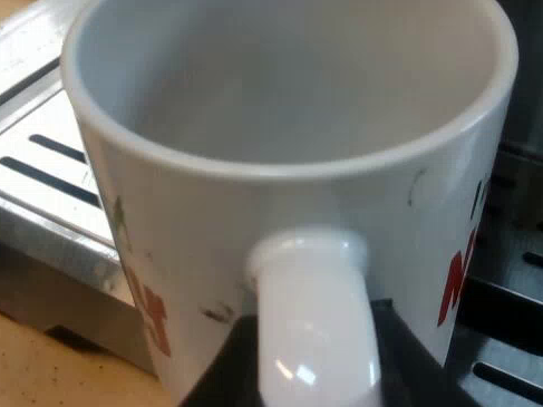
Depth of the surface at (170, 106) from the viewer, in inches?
6.7 in

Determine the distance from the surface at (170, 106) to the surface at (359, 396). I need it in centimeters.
10.5 cm

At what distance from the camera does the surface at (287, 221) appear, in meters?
0.105 m

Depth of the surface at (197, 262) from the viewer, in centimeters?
11.8 cm

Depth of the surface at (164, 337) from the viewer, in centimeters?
14.7 cm

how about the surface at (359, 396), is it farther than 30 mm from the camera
yes

